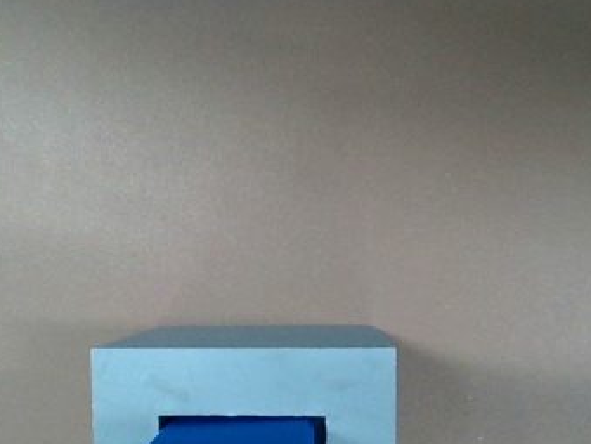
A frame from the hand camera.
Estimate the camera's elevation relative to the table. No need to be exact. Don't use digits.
Eleven inches.
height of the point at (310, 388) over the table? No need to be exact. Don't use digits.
Three inches.
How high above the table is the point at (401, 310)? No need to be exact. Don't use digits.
Zero inches.
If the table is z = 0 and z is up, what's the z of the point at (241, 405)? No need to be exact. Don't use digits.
Three inches.
